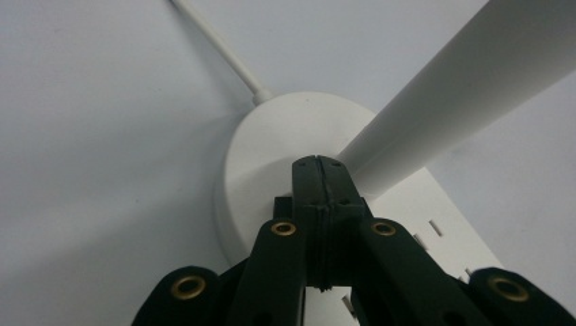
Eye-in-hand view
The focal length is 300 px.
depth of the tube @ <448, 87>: 6.7 cm.
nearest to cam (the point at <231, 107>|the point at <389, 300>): The point at <389, 300>.
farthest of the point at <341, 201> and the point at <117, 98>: The point at <117, 98>.
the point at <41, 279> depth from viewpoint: 10.0 cm.
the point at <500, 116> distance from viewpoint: 6.9 cm.
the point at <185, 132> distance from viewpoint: 14.3 cm.
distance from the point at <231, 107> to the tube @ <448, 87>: 11.5 cm.
